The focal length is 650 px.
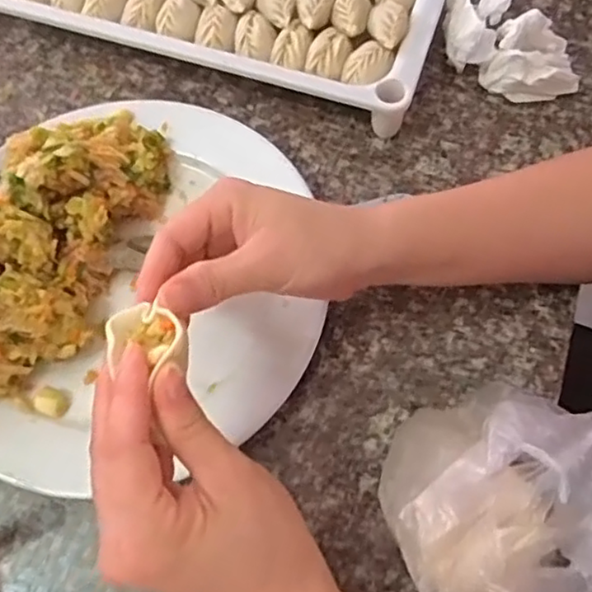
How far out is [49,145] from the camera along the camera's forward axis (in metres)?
0.379

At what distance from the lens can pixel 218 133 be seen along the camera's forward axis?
43.4 cm

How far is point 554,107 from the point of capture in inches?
17.79

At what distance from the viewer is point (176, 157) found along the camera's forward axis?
0.439m

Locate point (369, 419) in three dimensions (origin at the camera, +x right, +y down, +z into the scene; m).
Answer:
(0.044, 0.071, 0.390)

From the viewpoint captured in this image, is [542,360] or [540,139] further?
[540,139]

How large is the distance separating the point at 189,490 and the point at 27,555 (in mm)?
156

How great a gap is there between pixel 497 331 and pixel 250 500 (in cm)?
20.4

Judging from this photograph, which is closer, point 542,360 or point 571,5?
point 542,360

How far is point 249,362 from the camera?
15.06 inches

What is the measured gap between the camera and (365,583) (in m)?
0.362

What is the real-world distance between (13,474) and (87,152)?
18.4 centimetres

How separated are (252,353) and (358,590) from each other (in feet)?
0.455

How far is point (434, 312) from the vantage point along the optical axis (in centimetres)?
40.9

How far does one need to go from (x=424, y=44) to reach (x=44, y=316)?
11.45 inches

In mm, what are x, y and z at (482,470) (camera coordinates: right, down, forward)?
(76, 69, 267)

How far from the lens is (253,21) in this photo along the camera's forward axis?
1.449 feet

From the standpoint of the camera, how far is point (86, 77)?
0.483 metres

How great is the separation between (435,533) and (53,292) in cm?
24.7

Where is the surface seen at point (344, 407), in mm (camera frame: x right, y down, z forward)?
(30, 65, 394)

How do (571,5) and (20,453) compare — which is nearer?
(20,453)
